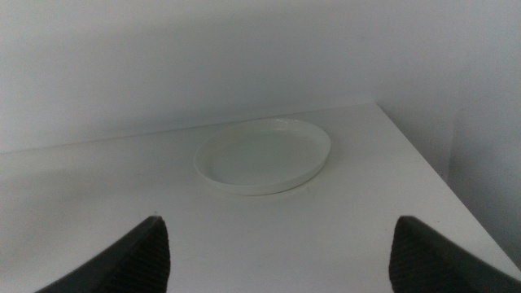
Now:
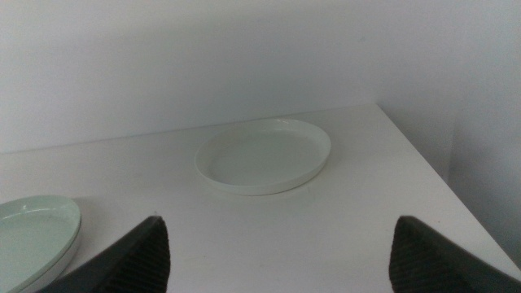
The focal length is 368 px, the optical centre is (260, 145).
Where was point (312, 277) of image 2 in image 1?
[311, 278]
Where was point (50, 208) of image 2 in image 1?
[48, 208]
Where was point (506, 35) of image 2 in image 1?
[506, 34]
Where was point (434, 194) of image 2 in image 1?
[434, 193]
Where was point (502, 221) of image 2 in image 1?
[502, 221]
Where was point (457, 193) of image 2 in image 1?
[457, 193]
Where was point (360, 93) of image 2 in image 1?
[359, 92]
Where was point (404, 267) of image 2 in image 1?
on the gripper
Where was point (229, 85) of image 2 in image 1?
[229, 85]
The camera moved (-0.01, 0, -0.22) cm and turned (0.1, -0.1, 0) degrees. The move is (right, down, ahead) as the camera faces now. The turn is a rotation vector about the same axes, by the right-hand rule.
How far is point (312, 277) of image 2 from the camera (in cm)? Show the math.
Same point in image 1: (311, 278)
Lens distortion: small
With the camera's turn undone = (311, 278) rotated by (-0.1, 0.1, 0) degrees = (312, 279)
Disparity in y = 279 - 277 = 2 px, too small to triangulate
Estimated depth ≈ 33.1 cm
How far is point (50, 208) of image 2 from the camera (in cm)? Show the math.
Same point in image 1: (48, 208)
Lens distortion: small
With the camera's turn undone = (48, 208) rotated by (-0.1, 0.1, 0) degrees = (49, 209)
Disparity in x = 49 - 50 = -1 px, too small to triangulate
Estimated depth ≈ 44.4 cm
